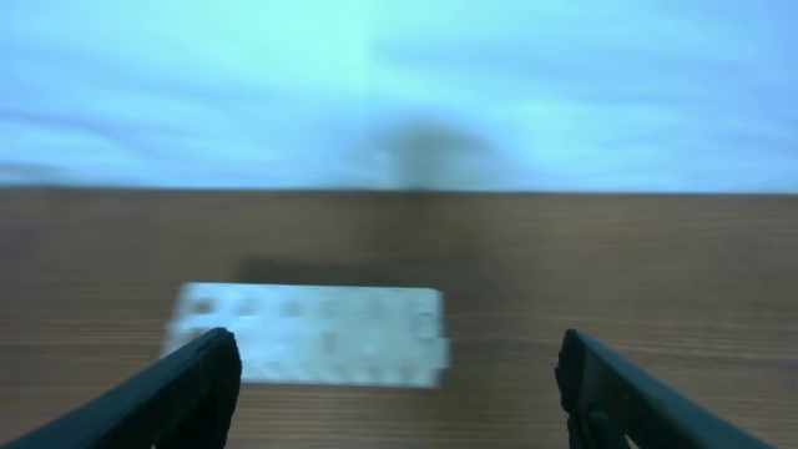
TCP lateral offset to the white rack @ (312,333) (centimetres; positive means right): -7
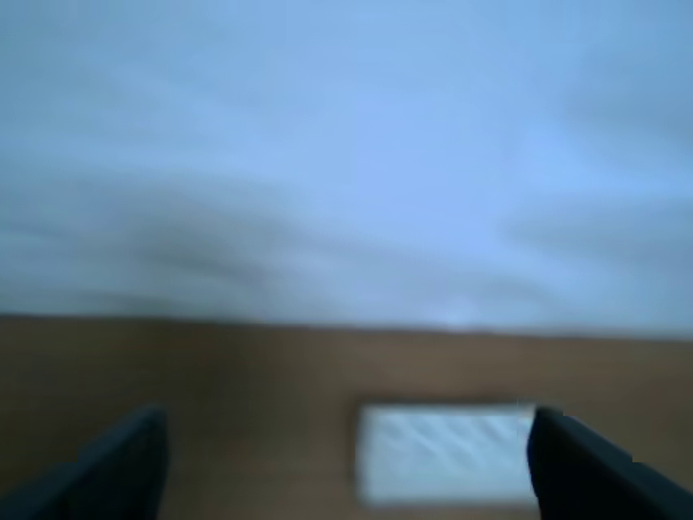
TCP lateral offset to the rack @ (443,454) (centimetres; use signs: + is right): 7
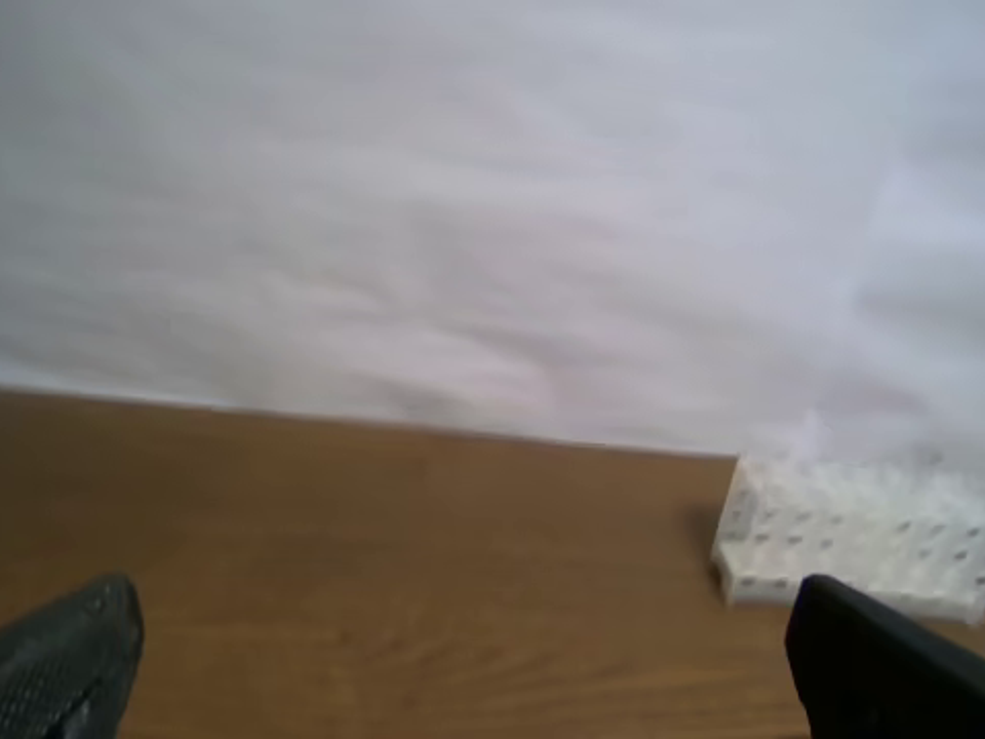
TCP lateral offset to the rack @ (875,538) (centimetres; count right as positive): 27
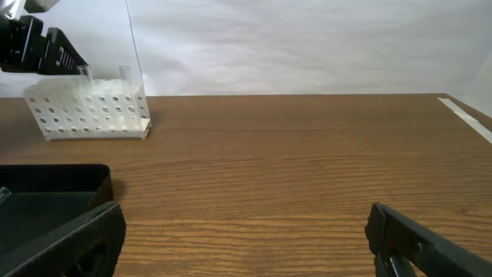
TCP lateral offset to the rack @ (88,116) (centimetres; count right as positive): -29
